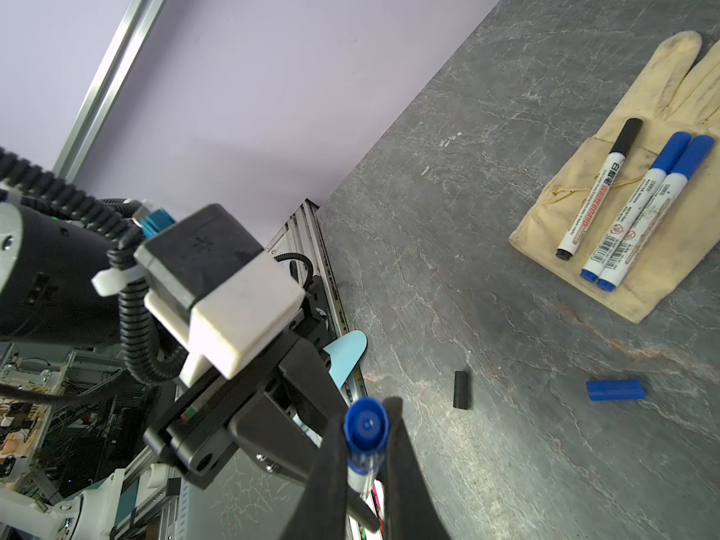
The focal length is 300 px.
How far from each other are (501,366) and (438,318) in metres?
0.087

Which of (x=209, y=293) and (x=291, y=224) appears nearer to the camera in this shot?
(x=209, y=293)

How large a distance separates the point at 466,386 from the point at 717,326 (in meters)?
0.192

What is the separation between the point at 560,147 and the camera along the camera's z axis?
1.103ft

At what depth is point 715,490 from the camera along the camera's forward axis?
0.638ft

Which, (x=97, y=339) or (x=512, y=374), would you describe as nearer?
(x=97, y=339)

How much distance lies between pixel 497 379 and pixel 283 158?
54.0 cm

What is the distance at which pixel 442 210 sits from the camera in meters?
0.424

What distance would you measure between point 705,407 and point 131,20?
71.2 cm

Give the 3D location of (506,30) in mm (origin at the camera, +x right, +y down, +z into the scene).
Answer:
(227, -347, 456)

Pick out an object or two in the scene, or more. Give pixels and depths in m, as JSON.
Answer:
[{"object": "loose black cap", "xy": [463, 389], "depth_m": 0.314}, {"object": "loose blue cap", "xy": [616, 390], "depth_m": 0.232}]

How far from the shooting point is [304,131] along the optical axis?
0.599 metres

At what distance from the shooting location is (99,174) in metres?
0.554

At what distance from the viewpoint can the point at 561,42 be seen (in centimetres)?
38.2

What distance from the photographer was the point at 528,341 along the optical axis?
29.4cm

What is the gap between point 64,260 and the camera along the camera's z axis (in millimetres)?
144

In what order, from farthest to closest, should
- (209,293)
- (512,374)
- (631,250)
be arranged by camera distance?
(512,374), (631,250), (209,293)

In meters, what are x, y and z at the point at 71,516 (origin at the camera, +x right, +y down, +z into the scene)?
(-0.673, 0.538, 0.730)
